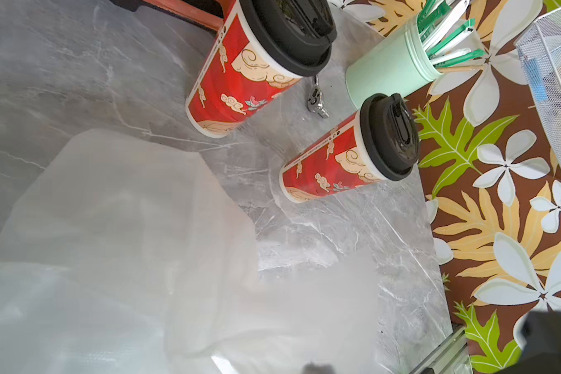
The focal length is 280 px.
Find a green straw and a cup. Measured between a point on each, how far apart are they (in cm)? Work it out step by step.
Green straw: pixel (479, 53), depth ≈ 49.2 cm
Cup: pixel (369, 151), depth ≈ 27.7 cm
Offset in the image plane ≈ 32.0 cm
Depth offset = 49.2 − 27.7 = 21.5 cm
Total distance = √(offset in the image plane² + depth offset²) = √(32.0² + 21.5²) = 38.6 cm
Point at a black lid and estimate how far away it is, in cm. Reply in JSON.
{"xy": [286, 8], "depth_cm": 20.3}
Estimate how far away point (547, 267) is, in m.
0.590
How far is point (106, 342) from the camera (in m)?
0.240
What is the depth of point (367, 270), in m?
0.508
